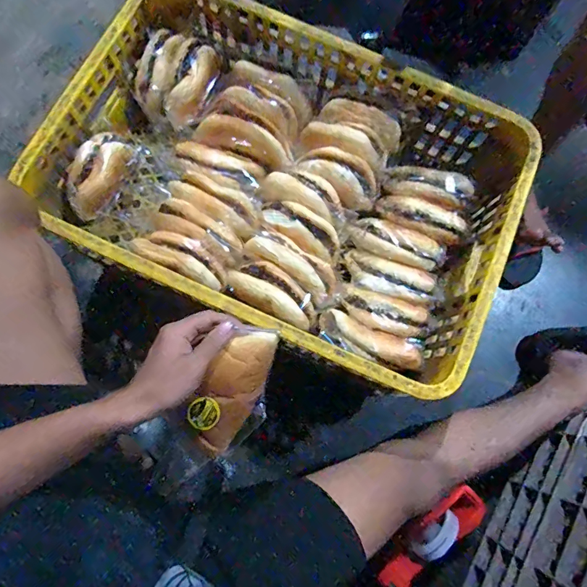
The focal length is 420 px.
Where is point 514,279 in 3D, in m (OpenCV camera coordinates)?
(0.451, -0.029, 0.851)

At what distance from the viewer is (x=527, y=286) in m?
0.893

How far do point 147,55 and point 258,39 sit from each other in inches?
7.04

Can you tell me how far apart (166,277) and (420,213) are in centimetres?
37.4

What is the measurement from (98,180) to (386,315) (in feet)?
1.527

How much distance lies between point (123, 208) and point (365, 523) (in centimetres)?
59.9

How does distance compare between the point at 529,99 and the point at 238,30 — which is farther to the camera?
the point at 529,99

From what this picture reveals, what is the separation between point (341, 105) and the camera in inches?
26.57

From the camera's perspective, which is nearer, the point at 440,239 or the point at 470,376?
the point at 440,239

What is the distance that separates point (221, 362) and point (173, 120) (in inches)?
18.48

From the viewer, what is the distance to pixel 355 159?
0.636 metres

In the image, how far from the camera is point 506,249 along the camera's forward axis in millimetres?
555

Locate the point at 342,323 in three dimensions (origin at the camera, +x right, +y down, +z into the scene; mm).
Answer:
(70, 43, 599)

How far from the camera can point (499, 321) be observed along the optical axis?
0.850m

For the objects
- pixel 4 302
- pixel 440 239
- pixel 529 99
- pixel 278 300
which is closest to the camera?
pixel 4 302

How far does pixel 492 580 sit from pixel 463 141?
708 mm

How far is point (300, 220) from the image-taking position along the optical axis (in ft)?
2.058

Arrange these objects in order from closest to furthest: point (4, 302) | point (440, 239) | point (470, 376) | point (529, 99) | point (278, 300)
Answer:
point (4, 302) < point (278, 300) < point (440, 239) < point (470, 376) < point (529, 99)

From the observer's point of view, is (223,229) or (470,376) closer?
(223,229)

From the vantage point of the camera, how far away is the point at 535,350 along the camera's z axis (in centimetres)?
81.9

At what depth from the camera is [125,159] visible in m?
0.636

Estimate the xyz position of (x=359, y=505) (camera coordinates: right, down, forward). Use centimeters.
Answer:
(9.0, 28.8, 56.6)

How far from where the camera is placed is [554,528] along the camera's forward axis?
2.004 ft
